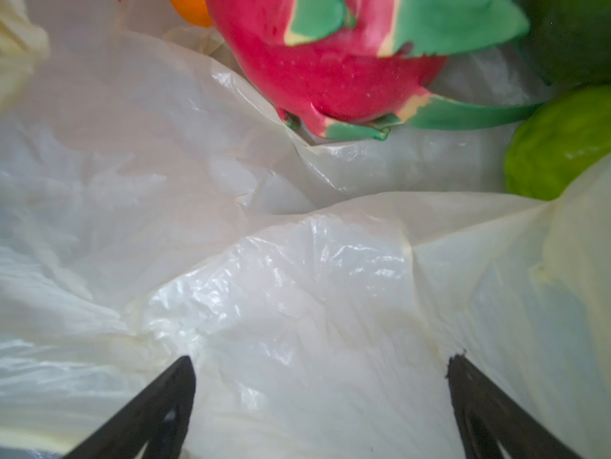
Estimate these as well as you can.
<question>If the green fruit at (573, 139) should be pushed away from the dragon fruit at (335, 79), do the fingers go on its right or left side in the camera image?</question>
<answer>Left</answer>
<question>If this photo were rotated 90 degrees clockwise, would the green fruit at (573, 139) end up below or above the dragon fruit at (335, 79)?</question>
<answer>Below</answer>
